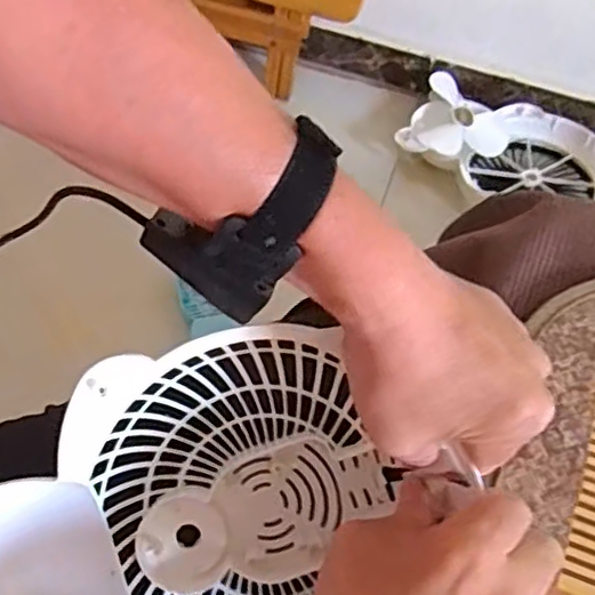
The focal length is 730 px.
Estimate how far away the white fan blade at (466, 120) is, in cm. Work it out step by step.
Edges: (413, 135), (509, 135)
Real size ≈ 14.5 cm
Size in pixels = 509 - 413 = 96 px
Distance from the camera = focal length * real size / size in pixels = 730 * 14.5 / 96 = 110.3 cm
